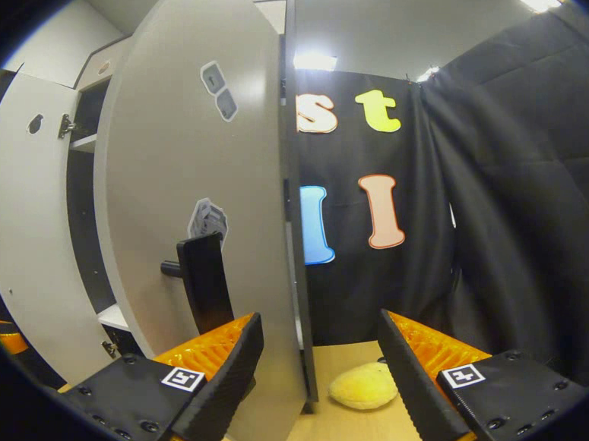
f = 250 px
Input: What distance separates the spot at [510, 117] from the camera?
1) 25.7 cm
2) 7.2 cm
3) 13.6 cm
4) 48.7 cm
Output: 4)
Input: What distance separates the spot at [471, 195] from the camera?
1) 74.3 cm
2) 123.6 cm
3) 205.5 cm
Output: 1)
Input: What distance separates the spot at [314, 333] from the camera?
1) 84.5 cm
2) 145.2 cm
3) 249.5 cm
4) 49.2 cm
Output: 1)
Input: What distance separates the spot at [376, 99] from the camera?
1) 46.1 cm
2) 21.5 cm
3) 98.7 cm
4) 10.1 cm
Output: 3)
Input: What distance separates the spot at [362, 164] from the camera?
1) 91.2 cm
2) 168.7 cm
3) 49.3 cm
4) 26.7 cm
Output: 1)
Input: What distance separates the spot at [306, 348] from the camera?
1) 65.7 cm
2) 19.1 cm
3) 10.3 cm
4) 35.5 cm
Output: 4)
